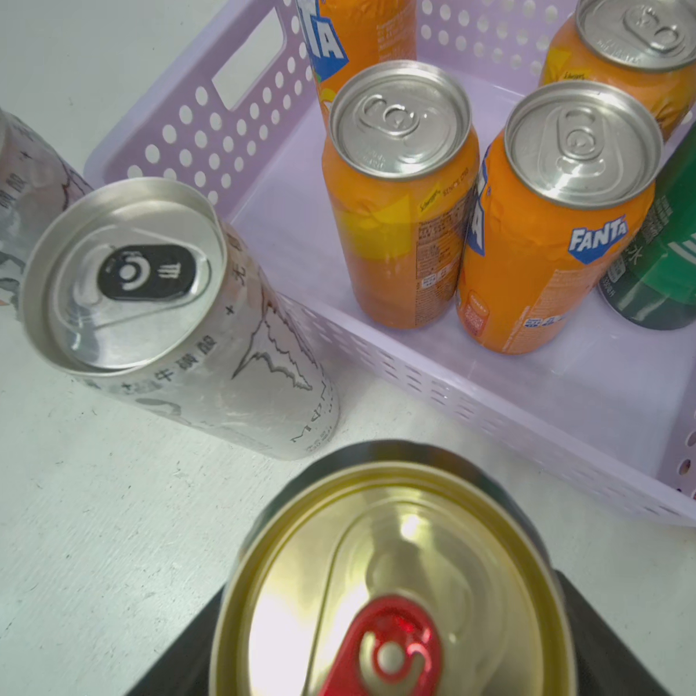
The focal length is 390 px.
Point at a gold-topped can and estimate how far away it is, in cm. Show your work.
Pixel: (387, 577)
Edge pixels: (233, 567), (552, 567)
Apparent size = 552 - 233 = 319 px
Actual size ≈ 5.4 cm
Depth = focal length * actual size / apparent size = 390 * 5.4 / 319 = 6.6 cm
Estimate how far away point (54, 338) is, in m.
0.099
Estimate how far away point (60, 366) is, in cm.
9.4
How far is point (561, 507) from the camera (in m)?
0.211
